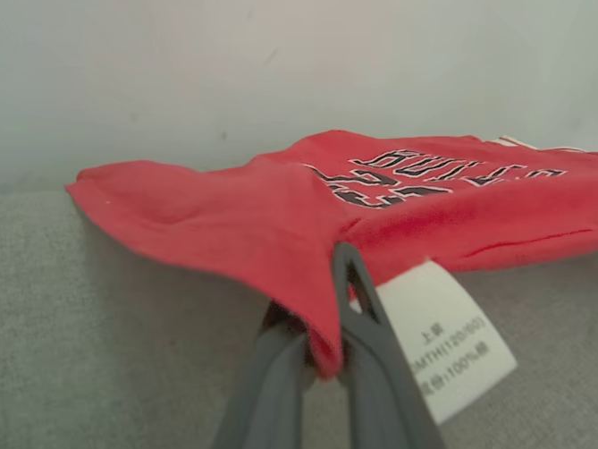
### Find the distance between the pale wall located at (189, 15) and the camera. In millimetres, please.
337 millimetres

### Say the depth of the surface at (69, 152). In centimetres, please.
37.8 centimetres

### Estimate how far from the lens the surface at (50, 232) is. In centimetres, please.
19.2 centimetres

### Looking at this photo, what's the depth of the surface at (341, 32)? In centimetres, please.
41.9 centimetres

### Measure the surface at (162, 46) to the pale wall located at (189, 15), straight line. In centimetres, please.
3.3 centimetres

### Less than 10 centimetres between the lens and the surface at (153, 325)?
no

